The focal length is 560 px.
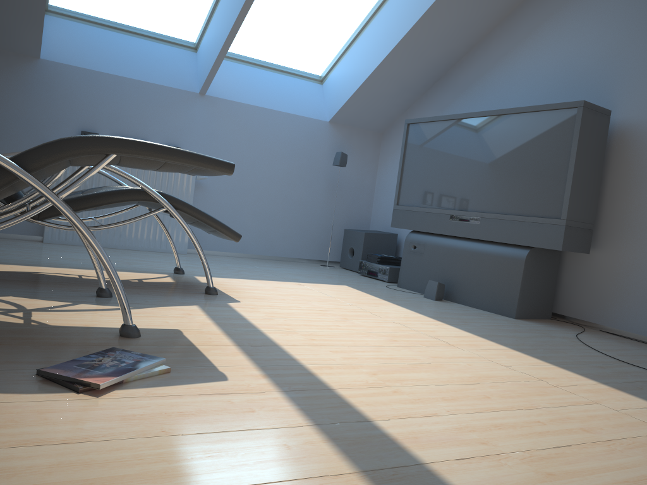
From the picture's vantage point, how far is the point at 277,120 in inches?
221

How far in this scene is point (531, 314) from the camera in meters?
3.83

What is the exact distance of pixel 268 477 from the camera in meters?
1.11

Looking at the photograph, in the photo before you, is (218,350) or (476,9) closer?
(218,350)

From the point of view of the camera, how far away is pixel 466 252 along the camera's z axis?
13.6ft

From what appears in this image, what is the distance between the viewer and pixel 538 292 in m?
3.85

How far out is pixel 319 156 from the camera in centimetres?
588

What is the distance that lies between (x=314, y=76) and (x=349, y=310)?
357cm

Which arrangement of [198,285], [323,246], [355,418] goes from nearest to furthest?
[355,418] → [198,285] → [323,246]

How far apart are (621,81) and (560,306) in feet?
5.19

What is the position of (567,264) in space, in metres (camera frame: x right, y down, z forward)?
(1.73, 0.16, 3.98)

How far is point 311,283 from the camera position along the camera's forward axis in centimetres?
422

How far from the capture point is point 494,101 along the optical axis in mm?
4747

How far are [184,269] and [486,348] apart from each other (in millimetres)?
2307

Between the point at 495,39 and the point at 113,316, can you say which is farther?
the point at 495,39

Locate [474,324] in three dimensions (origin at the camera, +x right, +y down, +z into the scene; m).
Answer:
(0.90, 0.48, 3.32)

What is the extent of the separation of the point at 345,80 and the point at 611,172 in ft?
9.21

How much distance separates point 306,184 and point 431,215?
1724 mm

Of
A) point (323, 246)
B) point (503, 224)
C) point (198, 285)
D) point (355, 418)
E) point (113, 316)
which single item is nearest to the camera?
point (355, 418)

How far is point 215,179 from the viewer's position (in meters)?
5.38

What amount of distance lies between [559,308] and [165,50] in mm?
4089

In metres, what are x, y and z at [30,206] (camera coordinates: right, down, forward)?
(-1.16, -0.14, 2.22)

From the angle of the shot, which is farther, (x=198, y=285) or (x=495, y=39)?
(x=495, y=39)
